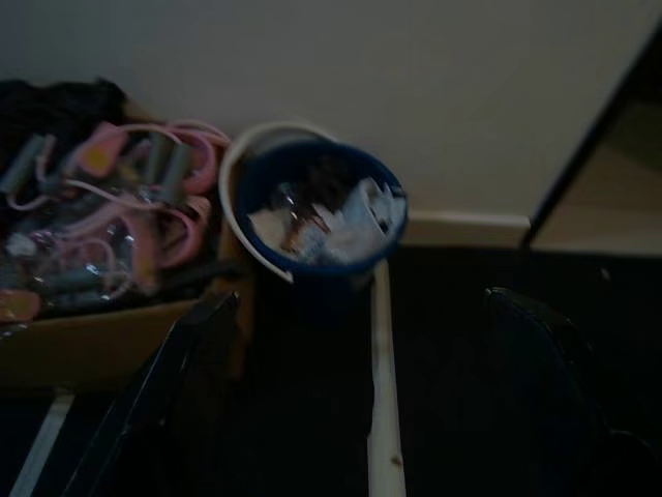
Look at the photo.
> Which is closer to where the photo was taken from, the spot at (24, 313) or the spot at (185, 349)?
The spot at (185, 349)
> Tell which is farther away: the spot at (172, 263) or the spot at (282, 162).
The spot at (282, 162)
> What depth does the camera see the spot at (205, 220) at (cm)? Roughly is fine. Say it as you would aloud.
Sixty-five centimetres
> Depth estimate for the spot at (310, 186), please. Measure in cm. Roughly is fine. Say it as you would aloud.
Seventy-three centimetres
> How far is the spot at (24, 313) to the spot at (282, 162) (cm)? Roughly is fine. Say it as you would aloud.
Forty-four centimetres
> What depth does the camera see the spot at (173, 154) at (cm)? Roughly is fine. Say it as you would aloud.
Sixty-four centimetres
